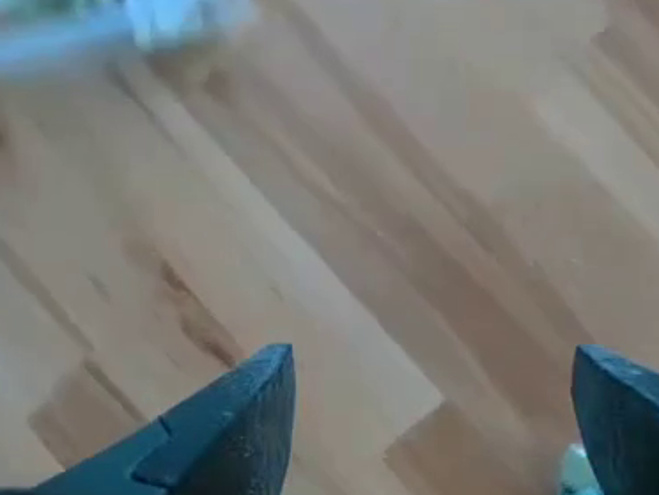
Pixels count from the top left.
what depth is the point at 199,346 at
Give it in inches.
8.6 inches
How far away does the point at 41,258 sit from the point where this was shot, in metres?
0.235 metres
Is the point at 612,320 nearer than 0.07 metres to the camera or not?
No
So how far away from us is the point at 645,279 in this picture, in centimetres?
17.9 centimetres
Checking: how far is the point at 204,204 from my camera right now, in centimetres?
21.8 centimetres
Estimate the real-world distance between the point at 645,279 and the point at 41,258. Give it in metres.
0.222 metres
